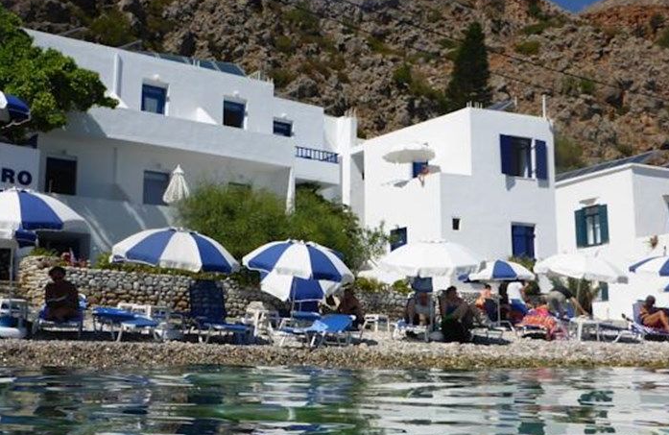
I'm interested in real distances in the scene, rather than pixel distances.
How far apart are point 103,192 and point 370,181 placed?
11.1 meters

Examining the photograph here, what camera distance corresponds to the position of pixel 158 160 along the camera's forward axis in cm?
2627

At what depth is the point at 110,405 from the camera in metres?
6.20

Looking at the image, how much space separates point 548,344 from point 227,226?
10.4 metres

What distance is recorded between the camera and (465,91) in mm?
64124

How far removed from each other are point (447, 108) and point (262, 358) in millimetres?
53190

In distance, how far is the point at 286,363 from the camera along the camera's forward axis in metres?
11.7

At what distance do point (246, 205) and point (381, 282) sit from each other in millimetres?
4559

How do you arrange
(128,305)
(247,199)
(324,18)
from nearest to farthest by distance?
(128,305) → (247,199) → (324,18)

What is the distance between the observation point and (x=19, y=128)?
2313 centimetres

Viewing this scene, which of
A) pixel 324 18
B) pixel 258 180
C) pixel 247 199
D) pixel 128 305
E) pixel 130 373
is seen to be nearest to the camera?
pixel 130 373

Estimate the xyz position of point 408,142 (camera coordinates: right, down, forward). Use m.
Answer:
(2.79, -2.83, 31.22)

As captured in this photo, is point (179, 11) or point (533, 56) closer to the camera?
point (179, 11)

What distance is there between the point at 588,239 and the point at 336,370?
2288cm

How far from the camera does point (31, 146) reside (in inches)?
942

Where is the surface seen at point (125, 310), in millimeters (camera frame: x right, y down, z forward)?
(-3479, 1548, 13740)

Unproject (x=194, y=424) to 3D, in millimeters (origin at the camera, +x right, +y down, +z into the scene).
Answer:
(-915, 1354, 5393)

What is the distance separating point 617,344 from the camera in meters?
15.8

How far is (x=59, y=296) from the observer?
41.8ft

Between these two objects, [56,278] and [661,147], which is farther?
[661,147]

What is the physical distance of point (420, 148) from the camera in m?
29.2

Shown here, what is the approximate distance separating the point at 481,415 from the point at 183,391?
9.16 ft

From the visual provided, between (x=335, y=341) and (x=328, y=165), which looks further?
(x=328, y=165)
